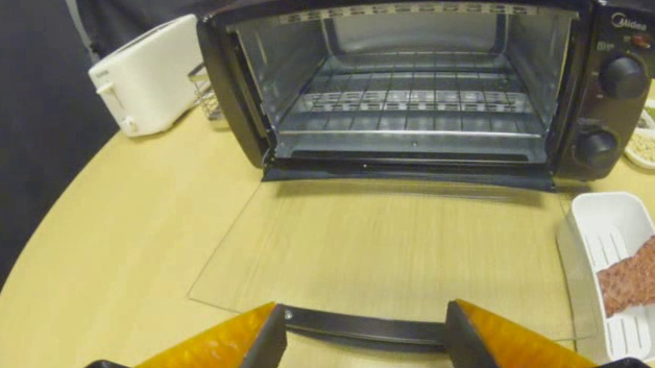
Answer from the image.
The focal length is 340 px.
(1) I'm wondering how far the spot at pixel column 495, row 137 is from the spot at pixel column 217, row 335. Report lengths in cm.
Solution: Estimated: 27.1 cm.
(2) I'm wondering how far the spot at pixel column 186, row 279 is from the spot at pixel column 329, row 260. Report lengths in cm.
Solution: Estimated: 13.6 cm.
(3) I'm wondering how far the spot at pixel column 611, row 312 is from the spot at pixel column 366, row 122. Report lengths in cm.
Solution: Estimated: 29.1 cm.
(4) Would the spot at pixel column 495, row 137 be farther from the viewpoint than the spot at pixel column 366, row 122? Return a boolean.
Solution: False
